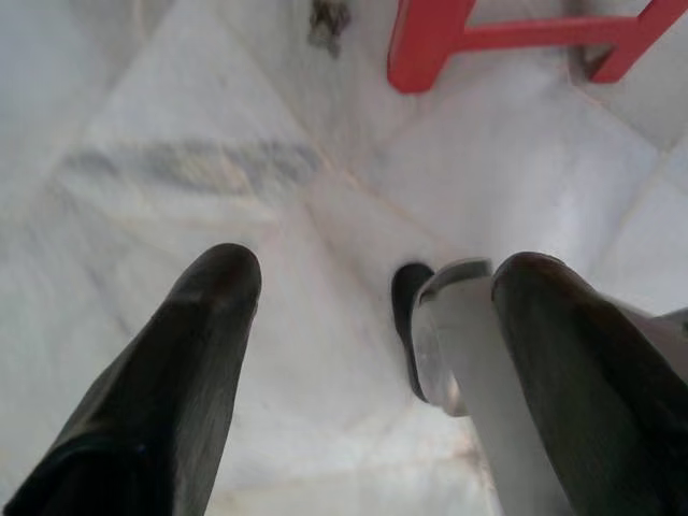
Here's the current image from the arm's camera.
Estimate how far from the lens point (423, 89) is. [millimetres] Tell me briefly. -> Maybe 608 mm.
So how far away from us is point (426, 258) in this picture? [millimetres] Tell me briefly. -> Close to 621 mm.
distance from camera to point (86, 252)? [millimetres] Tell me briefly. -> 650 mm or so.
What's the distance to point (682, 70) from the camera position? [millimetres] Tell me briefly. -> Depth: 612 mm.
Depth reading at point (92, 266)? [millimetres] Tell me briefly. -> Roughly 650 mm.
